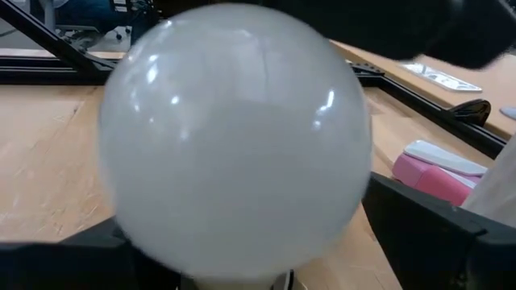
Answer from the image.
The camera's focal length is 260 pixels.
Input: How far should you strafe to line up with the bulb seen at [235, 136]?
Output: Left by 15 millimetres.
